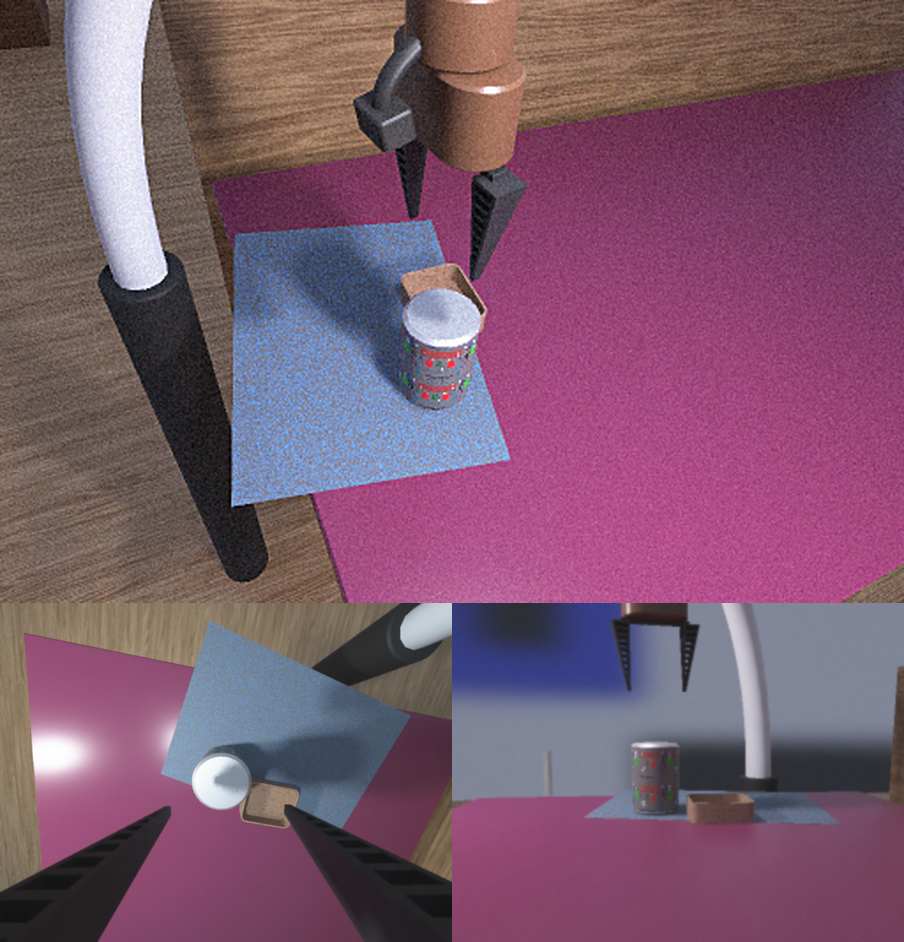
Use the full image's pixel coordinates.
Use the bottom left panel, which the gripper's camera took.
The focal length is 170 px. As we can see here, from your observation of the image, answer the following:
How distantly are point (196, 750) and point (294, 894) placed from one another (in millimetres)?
385

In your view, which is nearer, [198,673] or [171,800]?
[198,673]

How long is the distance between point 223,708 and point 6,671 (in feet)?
5.025

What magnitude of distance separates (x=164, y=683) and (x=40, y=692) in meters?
0.206

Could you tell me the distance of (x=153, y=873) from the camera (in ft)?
1.215

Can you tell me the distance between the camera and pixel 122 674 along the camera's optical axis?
0.919 feet

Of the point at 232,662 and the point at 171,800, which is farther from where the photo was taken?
the point at 171,800

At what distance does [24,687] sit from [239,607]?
132.9 centimetres

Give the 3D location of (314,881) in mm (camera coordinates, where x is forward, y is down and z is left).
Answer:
(381, 241, -194)

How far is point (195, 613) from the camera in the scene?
94.6cm

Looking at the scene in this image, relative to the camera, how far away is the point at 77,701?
11.37 inches

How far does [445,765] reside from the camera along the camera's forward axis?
322mm

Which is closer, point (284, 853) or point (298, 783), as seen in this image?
point (298, 783)

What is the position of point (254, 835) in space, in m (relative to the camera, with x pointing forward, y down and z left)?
(0.352, 0.129, -0.058)

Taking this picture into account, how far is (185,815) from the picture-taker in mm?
340

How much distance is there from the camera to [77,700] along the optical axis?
0.288 metres

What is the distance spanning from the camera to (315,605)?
0.945m

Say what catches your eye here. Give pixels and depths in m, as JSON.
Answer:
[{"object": "can", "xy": [222, 779], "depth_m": 0.209}, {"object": "tray", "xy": [267, 803], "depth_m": 0.332}]
